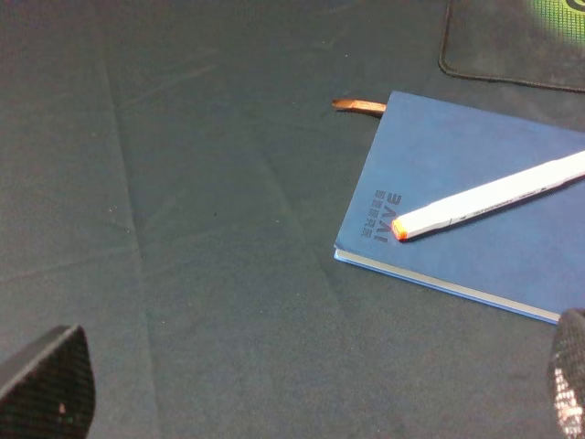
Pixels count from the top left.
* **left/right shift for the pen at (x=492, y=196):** right by 13 centimetres
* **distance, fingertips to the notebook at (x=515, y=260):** 29 centimetres
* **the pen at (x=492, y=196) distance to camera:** 38 centimetres
